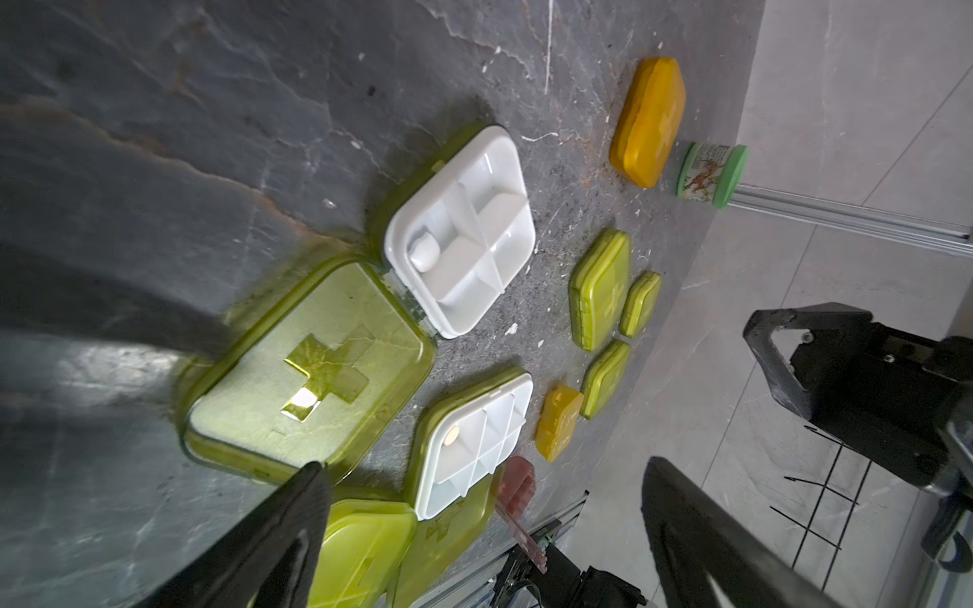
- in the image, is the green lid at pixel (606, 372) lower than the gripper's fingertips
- no
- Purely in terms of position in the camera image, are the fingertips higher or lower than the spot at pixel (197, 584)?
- higher
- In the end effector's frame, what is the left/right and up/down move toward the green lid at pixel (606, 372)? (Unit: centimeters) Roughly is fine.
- 14 cm right, then 16 cm down
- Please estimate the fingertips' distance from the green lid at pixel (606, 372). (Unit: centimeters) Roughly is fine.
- 32 cm
